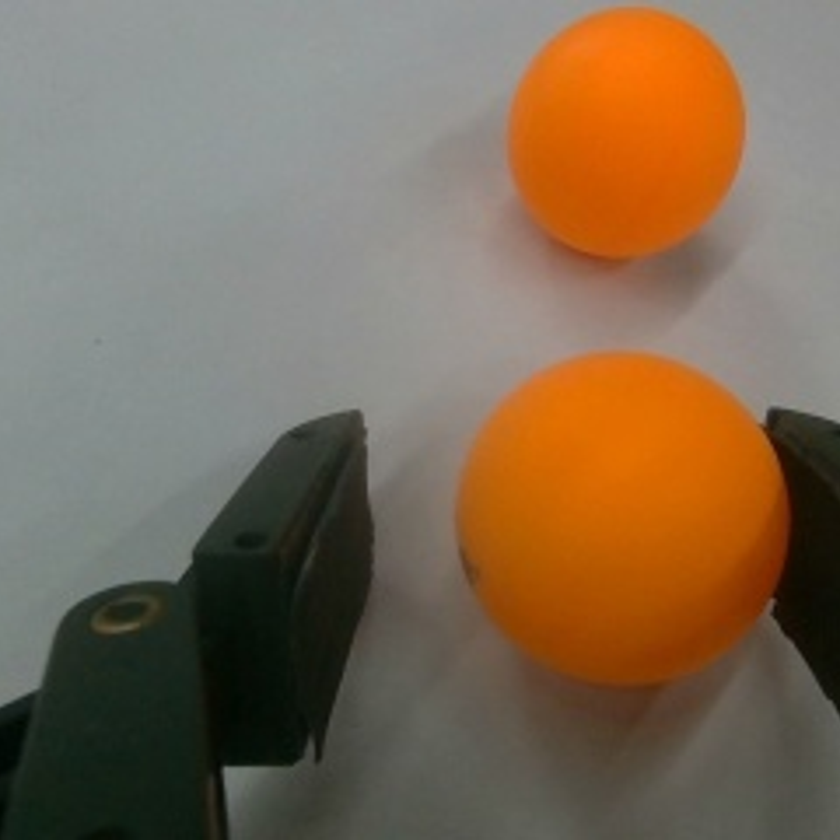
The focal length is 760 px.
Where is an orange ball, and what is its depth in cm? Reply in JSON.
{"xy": [621, 516], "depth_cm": 6.9}
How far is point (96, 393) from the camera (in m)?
0.119
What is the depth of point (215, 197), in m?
0.142
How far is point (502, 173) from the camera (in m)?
0.153
